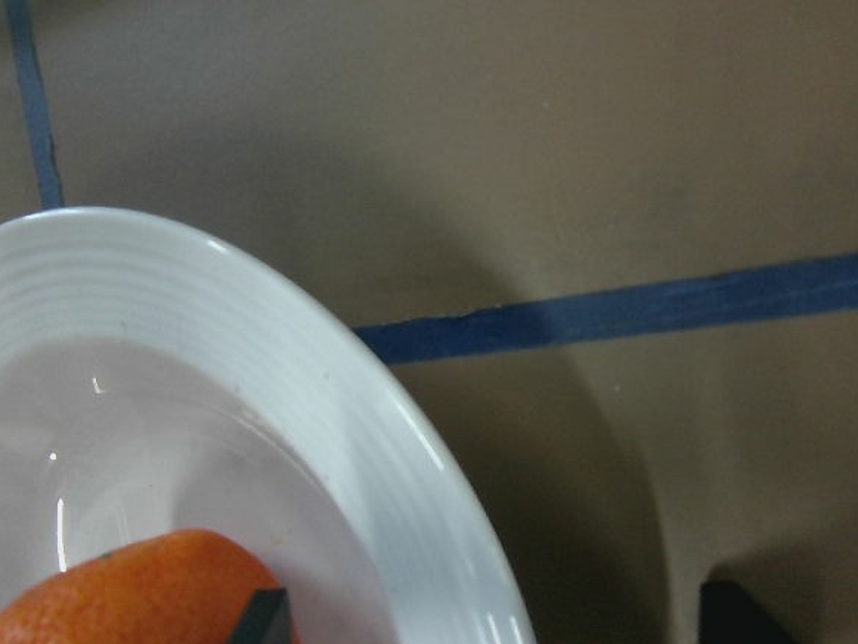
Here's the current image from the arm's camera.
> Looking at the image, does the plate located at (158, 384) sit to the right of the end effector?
No
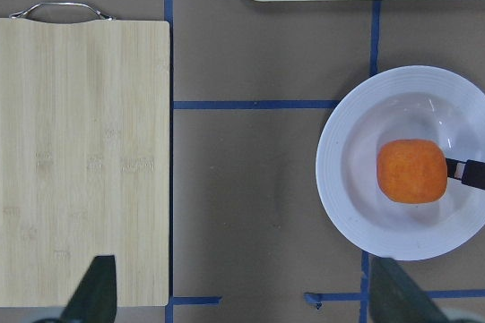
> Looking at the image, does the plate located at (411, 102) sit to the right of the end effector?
Yes
